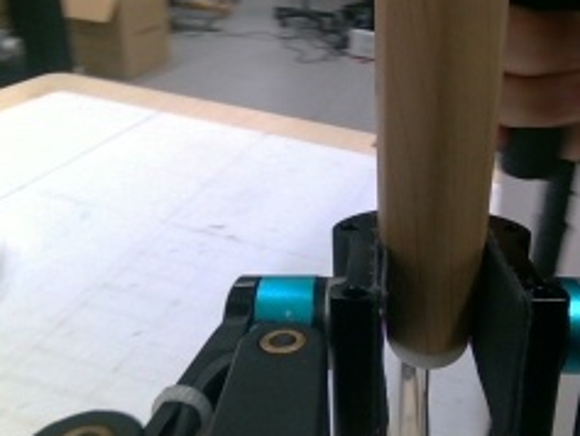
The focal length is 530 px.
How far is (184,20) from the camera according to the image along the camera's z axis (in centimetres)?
363.9

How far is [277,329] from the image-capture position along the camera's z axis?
0.246ft

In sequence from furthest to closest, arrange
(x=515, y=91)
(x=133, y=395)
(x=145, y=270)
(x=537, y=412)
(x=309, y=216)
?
1. (x=309, y=216)
2. (x=145, y=270)
3. (x=133, y=395)
4. (x=515, y=91)
5. (x=537, y=412)

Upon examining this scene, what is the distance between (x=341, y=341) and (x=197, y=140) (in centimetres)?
49.3

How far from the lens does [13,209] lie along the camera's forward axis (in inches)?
16.83

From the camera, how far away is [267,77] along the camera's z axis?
108.90 inches

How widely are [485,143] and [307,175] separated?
16.50 inches

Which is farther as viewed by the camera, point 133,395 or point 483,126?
point 133,395

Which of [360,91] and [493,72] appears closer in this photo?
[493,72]

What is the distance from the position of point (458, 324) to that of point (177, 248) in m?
0.32

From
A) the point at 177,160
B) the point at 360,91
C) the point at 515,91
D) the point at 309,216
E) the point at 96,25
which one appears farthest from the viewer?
the point at 360,91

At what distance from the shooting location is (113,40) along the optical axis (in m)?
2.49

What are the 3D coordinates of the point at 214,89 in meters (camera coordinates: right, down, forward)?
(-0.334, -0.588, 2.538)

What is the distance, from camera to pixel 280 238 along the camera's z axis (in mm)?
405

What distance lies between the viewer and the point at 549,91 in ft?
0.51

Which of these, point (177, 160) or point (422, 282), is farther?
point (177, 160)

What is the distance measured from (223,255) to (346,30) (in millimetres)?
3351

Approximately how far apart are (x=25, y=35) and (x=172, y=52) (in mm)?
1680

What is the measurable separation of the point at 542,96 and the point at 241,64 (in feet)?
9.48

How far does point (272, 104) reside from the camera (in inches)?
95.65

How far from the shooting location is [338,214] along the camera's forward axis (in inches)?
17.23

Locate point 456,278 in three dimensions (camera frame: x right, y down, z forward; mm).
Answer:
(28, 10, 87)

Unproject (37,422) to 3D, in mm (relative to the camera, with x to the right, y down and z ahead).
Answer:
(-117, 96, 267)
